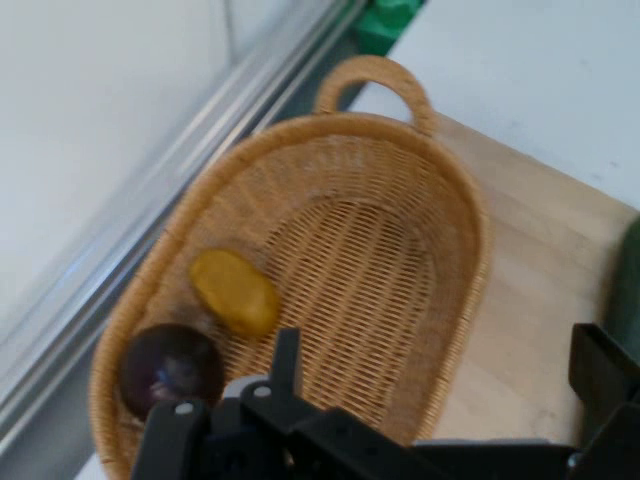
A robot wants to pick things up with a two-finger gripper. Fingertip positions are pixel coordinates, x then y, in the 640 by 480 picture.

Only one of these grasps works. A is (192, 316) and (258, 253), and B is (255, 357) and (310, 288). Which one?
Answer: A

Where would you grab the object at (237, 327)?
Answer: [[208, 328], [269, 268]]

